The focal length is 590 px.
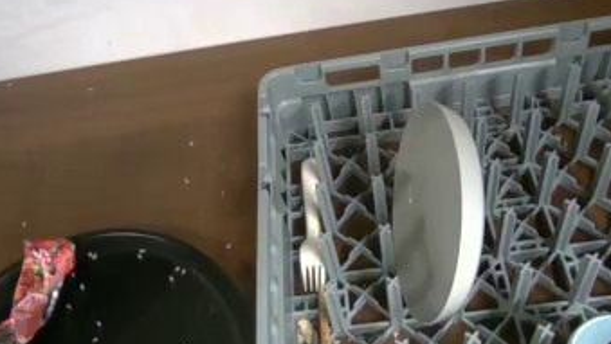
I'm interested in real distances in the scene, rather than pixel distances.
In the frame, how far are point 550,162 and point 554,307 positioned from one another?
0.474ft

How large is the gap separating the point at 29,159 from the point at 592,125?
693 mm

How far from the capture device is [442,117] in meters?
0.46

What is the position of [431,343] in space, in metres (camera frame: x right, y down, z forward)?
(0.111, 0.150, 0.517)

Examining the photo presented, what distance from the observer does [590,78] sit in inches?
25.86

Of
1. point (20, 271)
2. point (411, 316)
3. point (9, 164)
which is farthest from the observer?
point (9, 164)

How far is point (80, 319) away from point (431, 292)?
1.195 ft

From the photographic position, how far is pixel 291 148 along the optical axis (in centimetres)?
68.7

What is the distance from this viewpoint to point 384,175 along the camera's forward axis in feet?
2.09

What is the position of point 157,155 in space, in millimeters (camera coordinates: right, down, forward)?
(-188, -21, 744)

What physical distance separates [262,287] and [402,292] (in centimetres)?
14.6

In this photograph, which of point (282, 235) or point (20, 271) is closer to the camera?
point (282, 235)

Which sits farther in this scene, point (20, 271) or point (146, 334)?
point (20, 271)

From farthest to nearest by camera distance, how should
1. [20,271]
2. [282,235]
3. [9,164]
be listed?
[9,164] → [20,271] → [282,235]

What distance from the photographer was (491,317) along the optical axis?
527 mm

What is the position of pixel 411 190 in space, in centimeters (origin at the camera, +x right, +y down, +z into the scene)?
(10.1, 1.7, 55.7)

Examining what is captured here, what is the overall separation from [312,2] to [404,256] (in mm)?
410

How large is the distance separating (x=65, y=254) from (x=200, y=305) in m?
0.17

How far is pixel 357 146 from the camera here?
26.53 inches

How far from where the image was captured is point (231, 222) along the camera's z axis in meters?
0.66

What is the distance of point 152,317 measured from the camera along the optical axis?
598mm

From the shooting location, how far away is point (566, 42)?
631mm

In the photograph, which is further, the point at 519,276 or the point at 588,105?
the point at 588,105
